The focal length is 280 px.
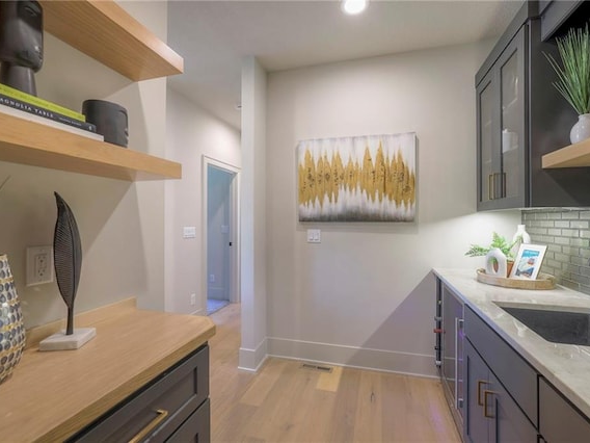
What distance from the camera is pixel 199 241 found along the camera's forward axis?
347cm

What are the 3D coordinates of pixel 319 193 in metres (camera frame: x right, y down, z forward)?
(0.22, -0.24, 2.49)

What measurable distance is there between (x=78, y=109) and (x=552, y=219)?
2.54m

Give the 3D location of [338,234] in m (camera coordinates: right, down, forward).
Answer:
(0.38, 0.11, 2.49)

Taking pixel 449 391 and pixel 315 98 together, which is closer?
pixel 449 391

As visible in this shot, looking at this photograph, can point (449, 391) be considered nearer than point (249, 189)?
Yes

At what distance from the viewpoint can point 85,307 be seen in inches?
39.6

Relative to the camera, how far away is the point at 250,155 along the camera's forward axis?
7.86 feet

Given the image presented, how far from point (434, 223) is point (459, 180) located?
39 centimetres

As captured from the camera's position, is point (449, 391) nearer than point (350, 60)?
Yes

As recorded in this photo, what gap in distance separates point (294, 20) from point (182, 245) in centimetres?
243

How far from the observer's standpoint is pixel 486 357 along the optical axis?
1193 mm

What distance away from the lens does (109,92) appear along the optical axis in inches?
44.6

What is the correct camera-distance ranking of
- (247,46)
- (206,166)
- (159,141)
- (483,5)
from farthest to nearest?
1. (206,166)
2. (247,46)
3. (483,5)
4. (159,141)

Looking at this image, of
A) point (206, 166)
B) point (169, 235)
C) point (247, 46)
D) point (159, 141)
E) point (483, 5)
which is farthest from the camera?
point (206, 166)

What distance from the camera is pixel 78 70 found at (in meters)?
1.01

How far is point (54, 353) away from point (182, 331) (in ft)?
1.08

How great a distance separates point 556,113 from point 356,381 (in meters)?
2.16

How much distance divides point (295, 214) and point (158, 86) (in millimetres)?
1517

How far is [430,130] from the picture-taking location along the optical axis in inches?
90.3

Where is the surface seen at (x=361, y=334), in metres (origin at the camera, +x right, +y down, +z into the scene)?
(0.58, 0.97, 2.43)

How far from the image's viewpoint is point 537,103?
145 cm

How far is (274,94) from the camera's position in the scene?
8.70 ft
